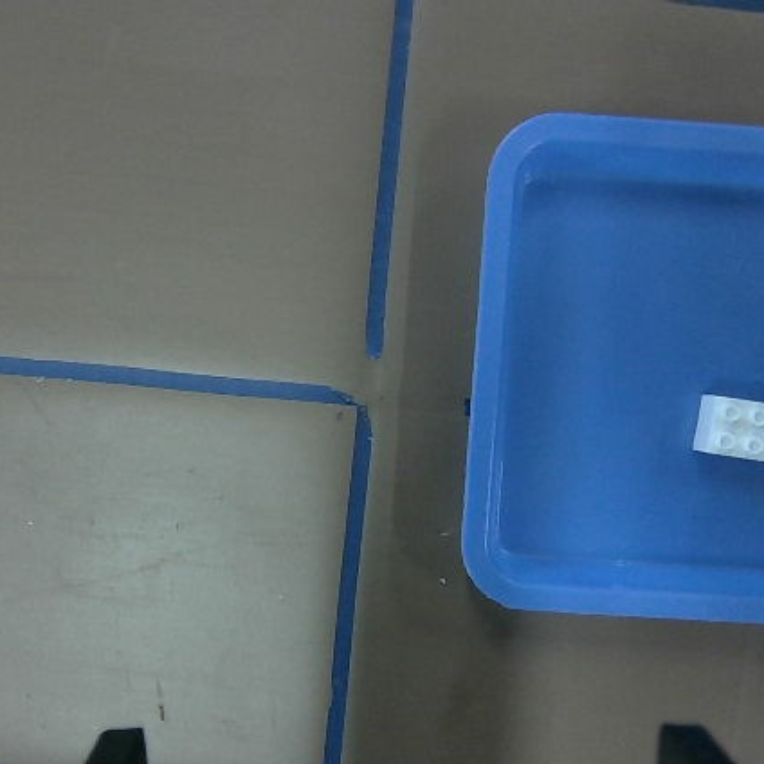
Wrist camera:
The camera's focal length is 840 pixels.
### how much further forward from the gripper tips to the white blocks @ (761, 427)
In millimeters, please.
I'd say 308 millimeters.

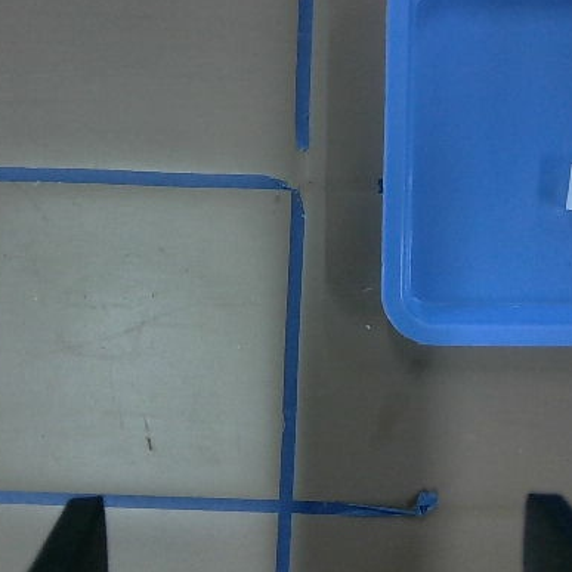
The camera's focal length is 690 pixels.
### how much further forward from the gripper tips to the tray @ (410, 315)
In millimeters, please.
I'd say 304 millimeters.

